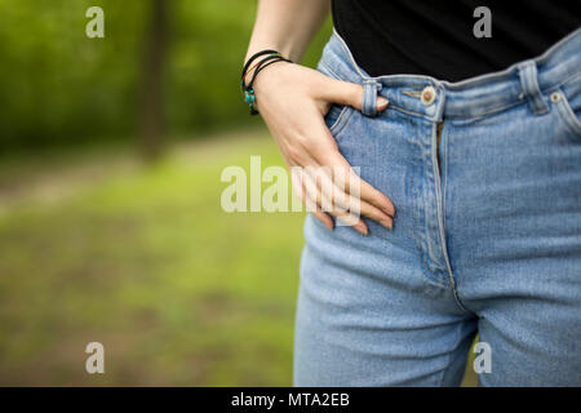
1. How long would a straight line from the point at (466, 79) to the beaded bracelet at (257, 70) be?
9.3 inches.
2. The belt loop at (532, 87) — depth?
27.4 inches.
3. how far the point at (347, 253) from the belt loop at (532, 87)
9.6 inches.
